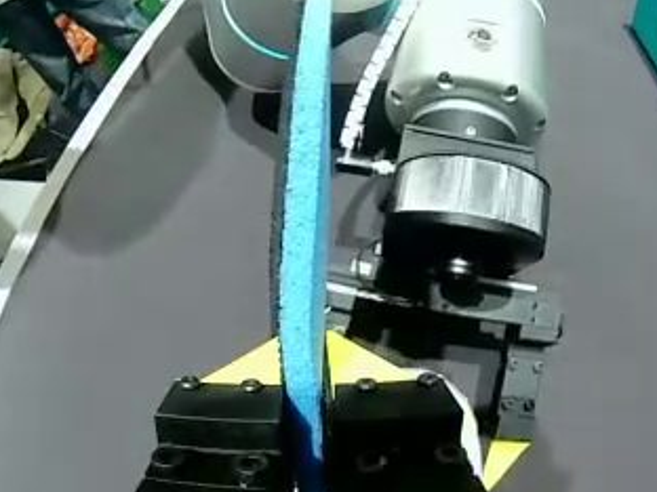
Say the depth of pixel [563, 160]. 0.329 meters
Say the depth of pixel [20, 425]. 0.264 meters
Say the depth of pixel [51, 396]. 0.275 meters
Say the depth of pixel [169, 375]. 0.279 meters
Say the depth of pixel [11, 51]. 1.324 meters
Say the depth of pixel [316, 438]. 0.096 meters
